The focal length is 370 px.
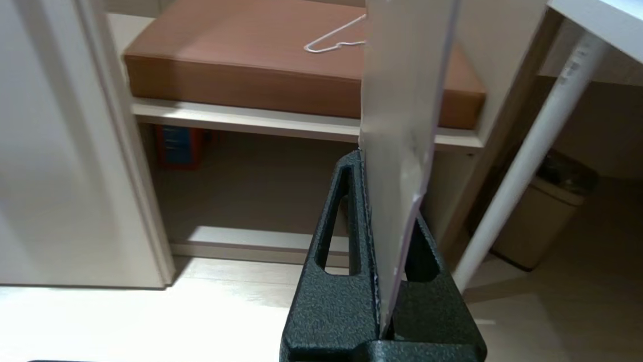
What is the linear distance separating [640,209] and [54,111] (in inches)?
66.22

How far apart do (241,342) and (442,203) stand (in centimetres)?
56.7

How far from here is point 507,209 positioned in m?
0.68

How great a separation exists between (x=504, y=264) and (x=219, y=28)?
95.4cm

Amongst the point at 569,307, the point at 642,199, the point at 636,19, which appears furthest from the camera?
the point at 642,199

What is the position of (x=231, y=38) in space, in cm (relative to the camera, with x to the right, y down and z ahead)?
(-18.2, -28.9, 74.8)

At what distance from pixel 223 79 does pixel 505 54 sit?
51.3 centimetres

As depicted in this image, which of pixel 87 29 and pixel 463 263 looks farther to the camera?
pixel 463 263

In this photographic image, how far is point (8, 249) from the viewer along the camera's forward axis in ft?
2.54

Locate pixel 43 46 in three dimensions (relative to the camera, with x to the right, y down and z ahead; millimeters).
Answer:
(-384, -185, 511)

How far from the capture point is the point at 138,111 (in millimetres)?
690

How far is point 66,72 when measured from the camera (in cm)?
53.6

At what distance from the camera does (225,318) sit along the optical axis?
33.38 inches

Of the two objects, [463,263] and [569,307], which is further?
[569,307]

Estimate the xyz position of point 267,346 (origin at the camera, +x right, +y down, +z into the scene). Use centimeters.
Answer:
(-12.0, 36.7, 81.1)

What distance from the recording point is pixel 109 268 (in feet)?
2.71

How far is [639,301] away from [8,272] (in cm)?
158.4

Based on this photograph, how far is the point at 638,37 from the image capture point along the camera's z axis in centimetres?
38.6

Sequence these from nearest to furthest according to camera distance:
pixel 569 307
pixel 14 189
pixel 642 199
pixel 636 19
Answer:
pixel 636 19 → pixel 14 189 → pixel 569 307 → pixel 642 199

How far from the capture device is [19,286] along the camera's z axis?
855mm

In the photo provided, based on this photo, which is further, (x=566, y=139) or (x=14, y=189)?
(x=566, y=139)

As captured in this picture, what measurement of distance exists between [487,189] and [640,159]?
2.888 ft

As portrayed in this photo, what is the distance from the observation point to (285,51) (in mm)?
729
